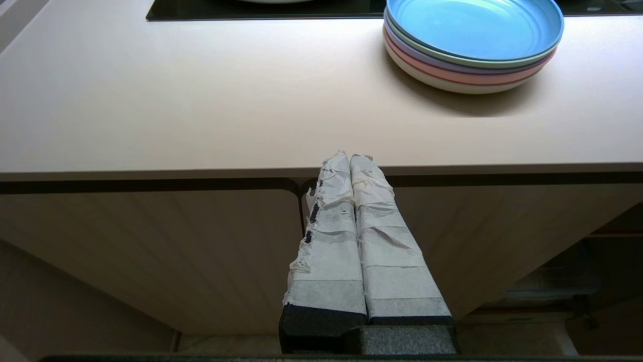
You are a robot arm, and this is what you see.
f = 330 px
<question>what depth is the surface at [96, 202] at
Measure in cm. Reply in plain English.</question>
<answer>Looking through the camera, the surface at [96, 202] is about 36.4 cm away.</answer>
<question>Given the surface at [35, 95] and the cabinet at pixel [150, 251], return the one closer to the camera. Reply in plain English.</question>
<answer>Weighing the surface at [35, 95] against the cabinet at pixel [150, 251] for camera distance, the nearer is the surface at [35, 95].</answer>
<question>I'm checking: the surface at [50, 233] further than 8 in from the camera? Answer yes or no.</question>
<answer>yes</answer>
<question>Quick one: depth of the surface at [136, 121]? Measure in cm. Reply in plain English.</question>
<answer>The distance between the lens and the surface at [136, 121] is 35.9 cm.</answer>
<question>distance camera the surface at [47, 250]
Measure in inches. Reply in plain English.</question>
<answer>The camera is separated from the surface at [47, 250] by 18.9 in.</answer>
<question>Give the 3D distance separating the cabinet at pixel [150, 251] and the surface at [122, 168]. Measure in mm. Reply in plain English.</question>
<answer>Measured in 3D, the distance from the cabinet at pixel [150, 251] to the surface at [122, 168] is 199 mm.</answer>
